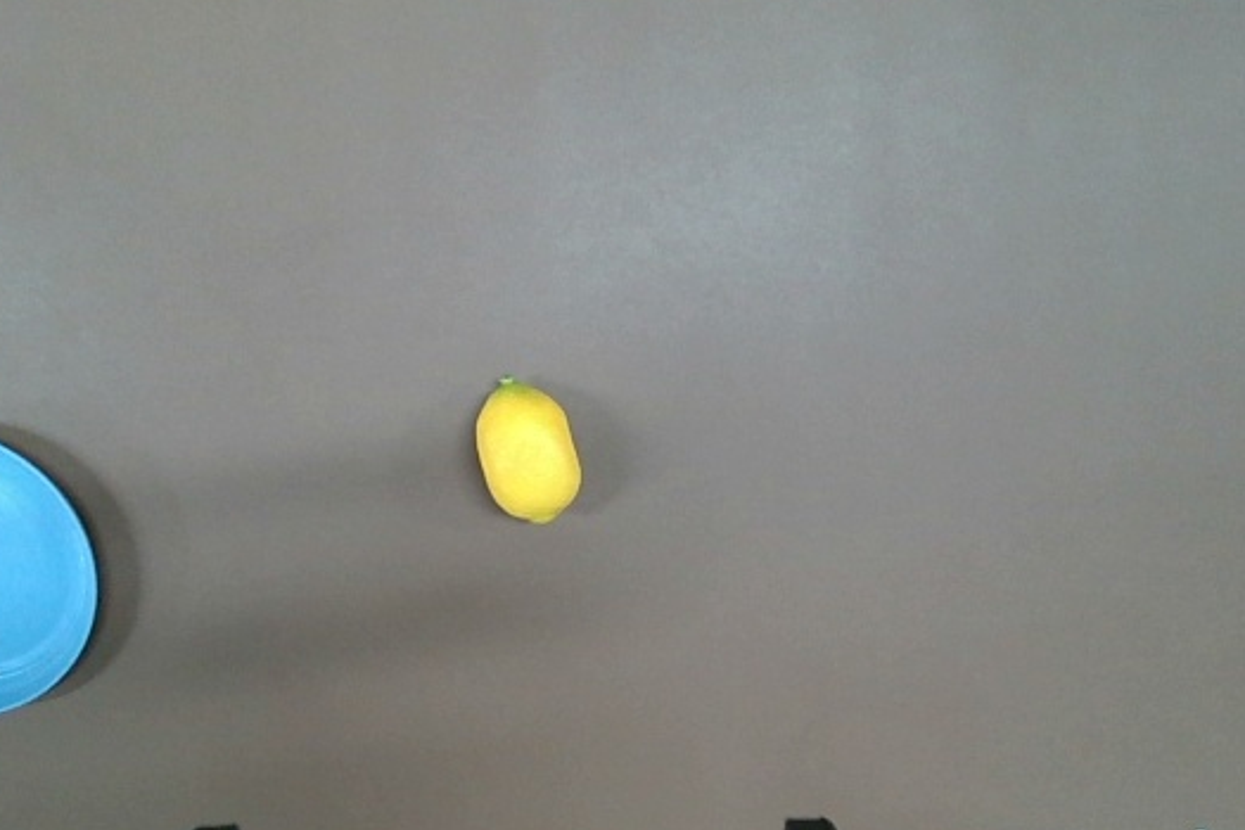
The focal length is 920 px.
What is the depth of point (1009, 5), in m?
0.552
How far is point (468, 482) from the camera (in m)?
0.612
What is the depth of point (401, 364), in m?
0.596
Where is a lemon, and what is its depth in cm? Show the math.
Pixel: (525, 451)
Edges: (504, 378), (548, 523)
Apparent size = √((548 − 504)² + (523 − 378)²) = 152 px
Physical size ≈ 9.5 cm
Depth = focal length × physical size ÷ apparent size = 920 × 9.5 ÷ 152 = 57.5 cm
